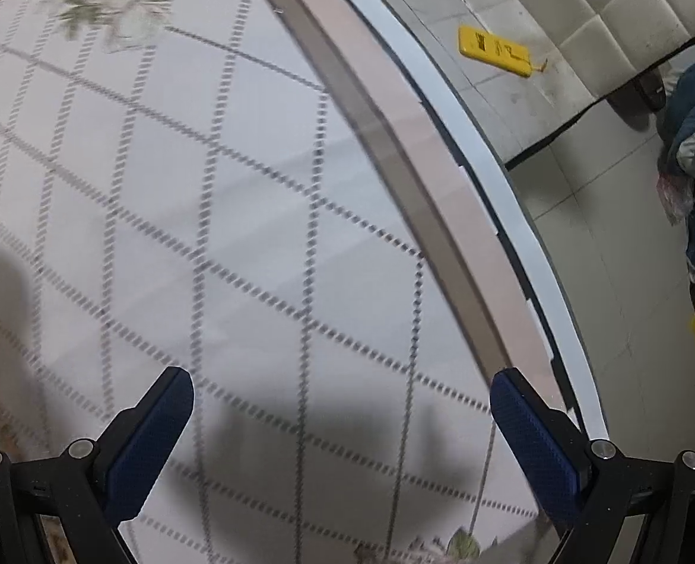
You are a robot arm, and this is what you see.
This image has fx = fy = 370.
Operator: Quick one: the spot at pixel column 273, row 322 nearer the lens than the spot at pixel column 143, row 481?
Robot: nope
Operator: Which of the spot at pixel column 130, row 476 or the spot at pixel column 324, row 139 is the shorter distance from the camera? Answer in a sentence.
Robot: In this photo, of the spot at pixel column 130, row 476 and the spot at pixel column 324, row 139, the one closer to the camera is the spot at pixel column 130, row 476.
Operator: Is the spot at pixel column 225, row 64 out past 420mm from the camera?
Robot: nope
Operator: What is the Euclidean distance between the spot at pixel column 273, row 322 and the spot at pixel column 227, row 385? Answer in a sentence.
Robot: The spot at pixel column 273, row 322 and the spot at pixel column 227, row 385 are 43mm apart.
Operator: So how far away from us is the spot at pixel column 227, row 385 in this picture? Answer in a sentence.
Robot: The spot at pixel column 227, row 385 appears at a camera distance of 179mm.
